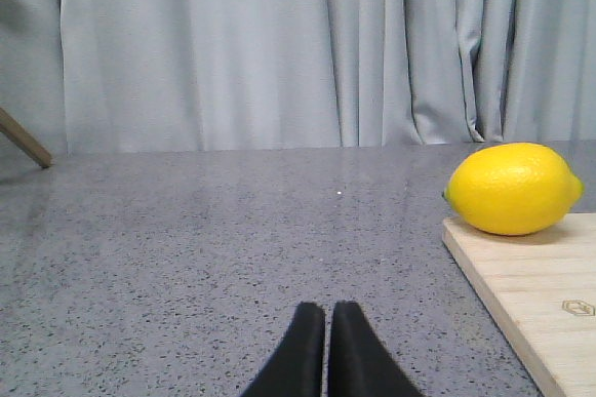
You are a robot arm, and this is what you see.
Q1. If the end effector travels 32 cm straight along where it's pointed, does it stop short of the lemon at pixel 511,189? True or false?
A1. False.

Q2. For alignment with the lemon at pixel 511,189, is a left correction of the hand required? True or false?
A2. False.

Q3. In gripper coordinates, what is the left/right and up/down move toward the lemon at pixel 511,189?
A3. 12.7 cm to the right; 4.5 cm down.

